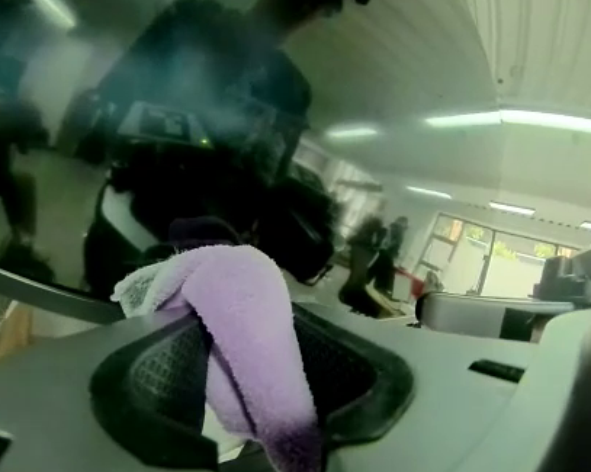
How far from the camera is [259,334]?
0.090 m

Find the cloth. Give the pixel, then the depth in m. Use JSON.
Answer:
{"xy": [247, 336], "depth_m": 0.089}

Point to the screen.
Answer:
(148, 74)

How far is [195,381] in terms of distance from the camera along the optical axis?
0.314 ft

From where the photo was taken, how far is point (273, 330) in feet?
0.309

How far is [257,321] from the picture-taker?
3.57 inches

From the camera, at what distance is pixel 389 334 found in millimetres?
80

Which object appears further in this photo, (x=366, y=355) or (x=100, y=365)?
(x=366, y=355)

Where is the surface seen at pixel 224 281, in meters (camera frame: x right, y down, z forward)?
(-0.030, 0.020, 0.092)

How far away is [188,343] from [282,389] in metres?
0.046

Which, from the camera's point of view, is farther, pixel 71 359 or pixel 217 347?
pixel 217 347

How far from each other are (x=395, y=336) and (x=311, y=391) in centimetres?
5.2

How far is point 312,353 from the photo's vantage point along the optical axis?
0.317 feet

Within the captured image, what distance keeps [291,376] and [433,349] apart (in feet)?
0.196

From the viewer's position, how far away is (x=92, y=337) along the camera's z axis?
56 millimetres

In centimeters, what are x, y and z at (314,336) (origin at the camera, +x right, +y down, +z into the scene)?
(0.9, 4.3, 9.5)

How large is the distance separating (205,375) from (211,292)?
52 mm

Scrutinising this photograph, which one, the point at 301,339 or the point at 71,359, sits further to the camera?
the point at 301,339

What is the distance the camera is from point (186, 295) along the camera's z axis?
0.092 m
